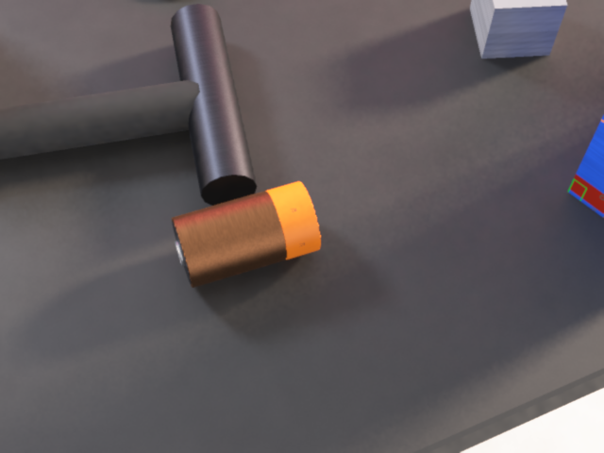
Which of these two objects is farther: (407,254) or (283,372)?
(407,254)

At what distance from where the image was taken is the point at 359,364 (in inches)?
15.93

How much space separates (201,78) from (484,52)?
0.154 meters

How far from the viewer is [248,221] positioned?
404 millimetres

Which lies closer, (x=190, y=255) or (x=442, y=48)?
(x=190, y=255)

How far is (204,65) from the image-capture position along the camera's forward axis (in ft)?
1.504

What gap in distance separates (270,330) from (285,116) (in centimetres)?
12.1

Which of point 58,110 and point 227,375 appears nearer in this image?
point 227,375

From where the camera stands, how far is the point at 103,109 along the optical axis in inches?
17.53

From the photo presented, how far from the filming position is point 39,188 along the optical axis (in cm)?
45.1

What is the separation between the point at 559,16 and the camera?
474 mm

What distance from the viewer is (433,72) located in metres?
0.492

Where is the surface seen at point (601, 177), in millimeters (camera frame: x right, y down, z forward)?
(139, -23, 428)

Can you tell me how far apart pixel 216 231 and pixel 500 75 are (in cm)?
18.9

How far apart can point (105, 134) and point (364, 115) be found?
132 mm

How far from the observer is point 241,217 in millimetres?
405

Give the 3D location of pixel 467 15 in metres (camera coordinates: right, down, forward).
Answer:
(0.093, -0.118, 0.514)
